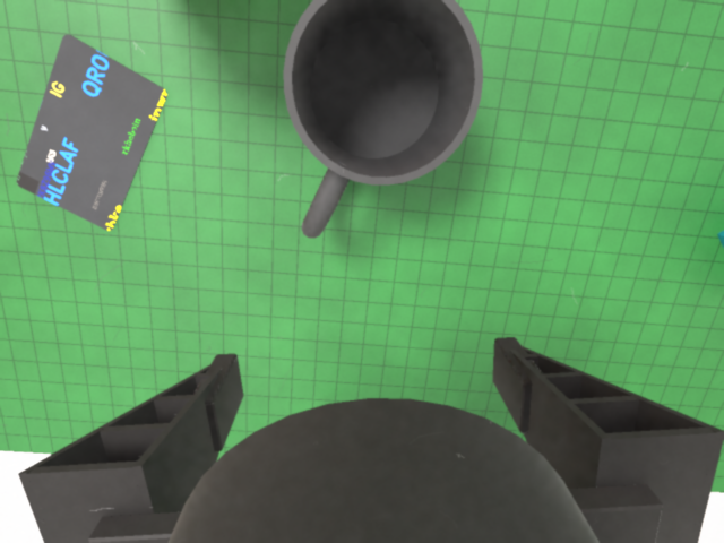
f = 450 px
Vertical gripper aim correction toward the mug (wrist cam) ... Up
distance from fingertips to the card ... 0.198 meters
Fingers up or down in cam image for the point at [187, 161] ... Up
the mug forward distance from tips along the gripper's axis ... 0.112 meters
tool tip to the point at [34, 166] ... 0.218 meters
